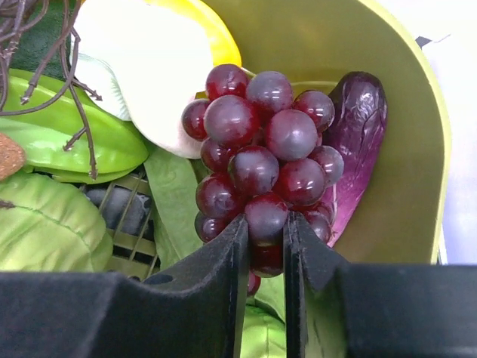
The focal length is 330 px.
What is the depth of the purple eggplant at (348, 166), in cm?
21.2
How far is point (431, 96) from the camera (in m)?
0.19
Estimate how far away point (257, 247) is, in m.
0.13
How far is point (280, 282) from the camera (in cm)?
20.9
